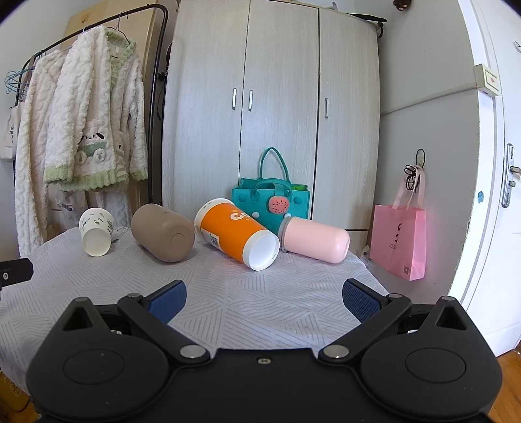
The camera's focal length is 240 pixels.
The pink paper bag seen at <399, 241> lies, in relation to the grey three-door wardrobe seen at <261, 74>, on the right side of it in the image.
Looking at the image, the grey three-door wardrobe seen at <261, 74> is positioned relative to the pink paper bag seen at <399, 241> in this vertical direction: up.
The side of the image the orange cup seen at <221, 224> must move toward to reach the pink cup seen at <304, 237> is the right.
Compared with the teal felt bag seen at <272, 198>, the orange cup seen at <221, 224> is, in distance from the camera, closer.
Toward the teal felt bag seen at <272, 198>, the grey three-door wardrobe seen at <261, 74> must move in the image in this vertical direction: down.
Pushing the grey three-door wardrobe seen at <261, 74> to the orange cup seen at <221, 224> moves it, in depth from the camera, closer
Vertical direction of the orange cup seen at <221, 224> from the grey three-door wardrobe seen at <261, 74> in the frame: down
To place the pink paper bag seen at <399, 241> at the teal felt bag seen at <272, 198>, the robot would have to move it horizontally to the left in the image.
